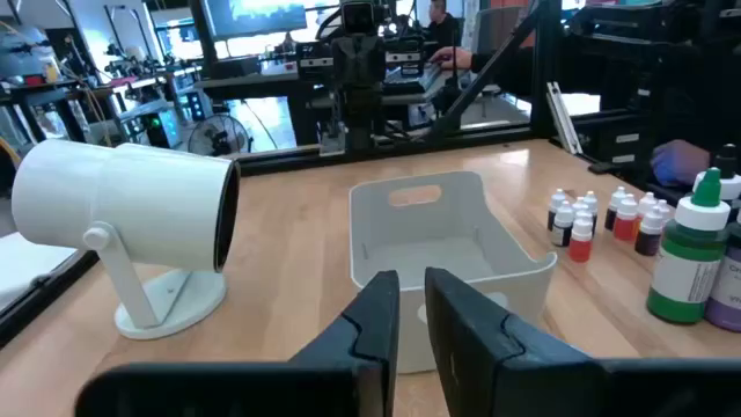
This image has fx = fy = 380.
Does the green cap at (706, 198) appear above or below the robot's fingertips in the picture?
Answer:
above
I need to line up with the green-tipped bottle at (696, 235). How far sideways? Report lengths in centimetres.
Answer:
20.9 centimetres right
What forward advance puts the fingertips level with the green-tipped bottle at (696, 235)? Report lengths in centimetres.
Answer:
approx. 13.6 centimetres
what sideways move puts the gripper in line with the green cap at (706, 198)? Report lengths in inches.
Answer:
8.3 inches right
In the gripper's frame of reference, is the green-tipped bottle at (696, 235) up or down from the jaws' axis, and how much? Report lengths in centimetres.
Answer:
4.5 centimetres down
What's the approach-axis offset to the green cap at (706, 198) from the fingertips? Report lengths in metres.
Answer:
approx. 0.139 metres
